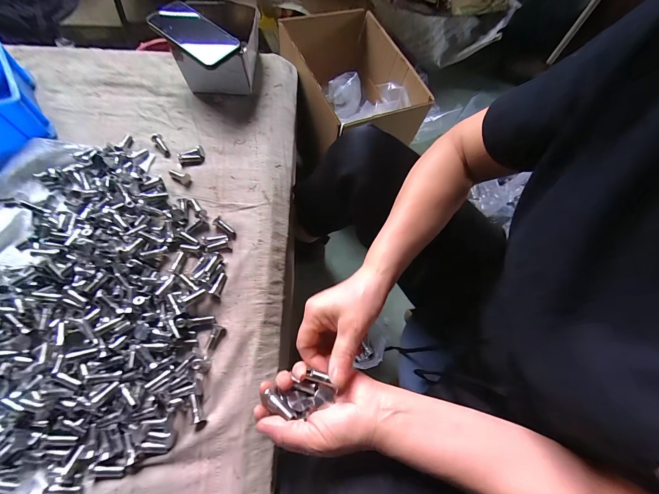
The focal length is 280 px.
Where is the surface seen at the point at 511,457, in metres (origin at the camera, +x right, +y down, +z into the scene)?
(0.150, 0.175, 0.234)

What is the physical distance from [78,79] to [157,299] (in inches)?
20.43

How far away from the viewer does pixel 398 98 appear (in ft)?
2.201

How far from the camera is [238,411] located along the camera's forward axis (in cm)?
35.8

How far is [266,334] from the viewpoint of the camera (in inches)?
15.96

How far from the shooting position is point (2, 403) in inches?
13.60

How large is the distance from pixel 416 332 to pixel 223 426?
13.27 inches

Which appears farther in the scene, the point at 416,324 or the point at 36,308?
the point at 416,324

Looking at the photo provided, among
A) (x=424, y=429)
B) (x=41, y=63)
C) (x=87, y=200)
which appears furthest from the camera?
(x=41, y=63)

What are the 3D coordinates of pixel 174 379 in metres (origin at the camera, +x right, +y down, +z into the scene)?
(-0.202, 0.172, 0.367)

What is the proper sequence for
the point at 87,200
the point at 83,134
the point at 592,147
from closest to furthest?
1. the point at 592,147
2. the point at 87,200
3. the point at 83,134

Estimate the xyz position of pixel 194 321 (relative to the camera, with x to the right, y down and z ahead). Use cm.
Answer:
(-19.0, 10.5, 39.5)

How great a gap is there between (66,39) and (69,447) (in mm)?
1332

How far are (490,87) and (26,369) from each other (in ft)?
4.909

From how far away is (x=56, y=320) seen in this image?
387 mm

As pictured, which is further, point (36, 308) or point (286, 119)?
point (286, 119)

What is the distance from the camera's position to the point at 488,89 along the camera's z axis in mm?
1124

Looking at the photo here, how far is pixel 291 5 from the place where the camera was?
0.898 meters

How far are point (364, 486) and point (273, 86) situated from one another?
25.58 inches

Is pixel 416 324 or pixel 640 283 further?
pixel 416 324

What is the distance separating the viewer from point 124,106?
55.1cm

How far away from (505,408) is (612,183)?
10.42 inches

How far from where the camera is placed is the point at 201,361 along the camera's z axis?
379 millimetres
